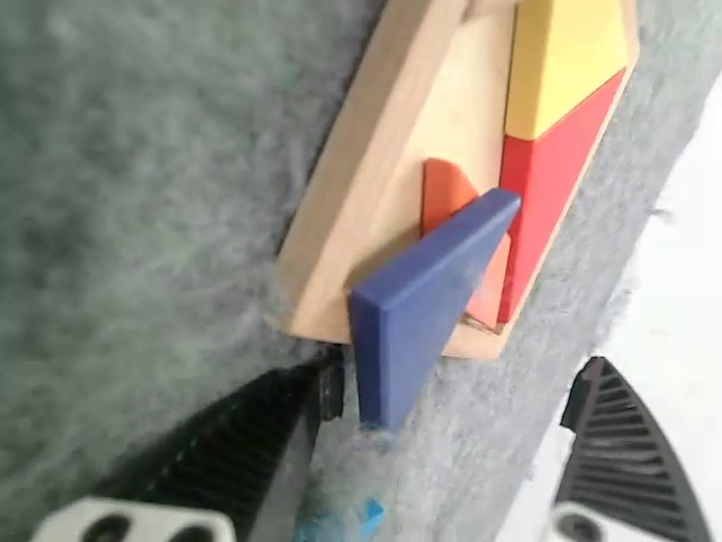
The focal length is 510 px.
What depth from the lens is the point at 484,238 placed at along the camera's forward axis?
109mm

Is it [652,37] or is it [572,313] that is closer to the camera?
[652,37]

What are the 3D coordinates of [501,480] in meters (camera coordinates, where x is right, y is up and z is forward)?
(0.088, -0.143, 0.349)

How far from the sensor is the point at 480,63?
0.369 ft

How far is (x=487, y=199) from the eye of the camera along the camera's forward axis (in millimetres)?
116

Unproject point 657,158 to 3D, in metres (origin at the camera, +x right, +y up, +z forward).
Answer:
(0.188, 0.074, 0.337)

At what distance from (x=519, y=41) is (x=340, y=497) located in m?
0.118

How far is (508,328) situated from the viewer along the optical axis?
0.186 metres

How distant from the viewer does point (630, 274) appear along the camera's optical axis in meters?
0.408

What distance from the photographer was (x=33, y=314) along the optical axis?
6.0 centimetres

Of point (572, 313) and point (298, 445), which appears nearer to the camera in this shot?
point (298, 445)

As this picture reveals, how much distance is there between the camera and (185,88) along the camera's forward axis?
0.210ft

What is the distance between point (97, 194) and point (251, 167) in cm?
2.3

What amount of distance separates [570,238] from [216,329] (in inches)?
7.94

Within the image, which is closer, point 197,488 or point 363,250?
point 197,488

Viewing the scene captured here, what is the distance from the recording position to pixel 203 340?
0.272ft

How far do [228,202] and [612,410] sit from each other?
8.1 cm
